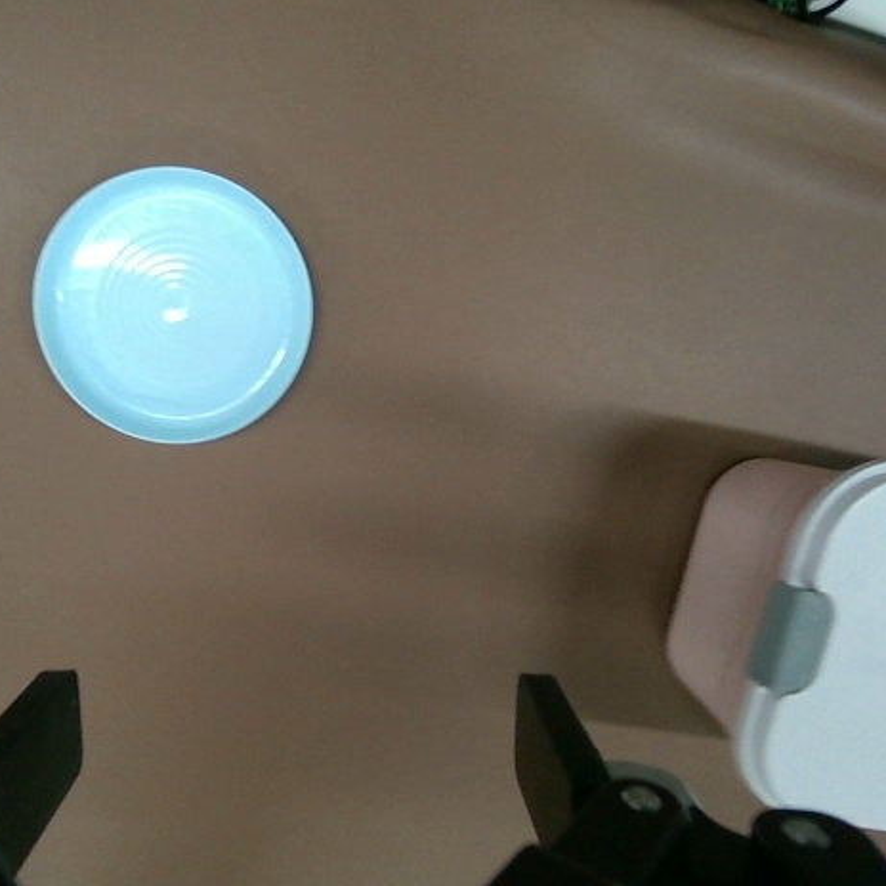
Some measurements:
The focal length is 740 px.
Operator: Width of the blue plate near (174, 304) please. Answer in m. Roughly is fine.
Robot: 0.19
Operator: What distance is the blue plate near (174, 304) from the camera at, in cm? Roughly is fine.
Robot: 51
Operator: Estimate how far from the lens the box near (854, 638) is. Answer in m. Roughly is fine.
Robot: 0.44
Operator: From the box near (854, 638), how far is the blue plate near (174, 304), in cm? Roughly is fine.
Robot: 48
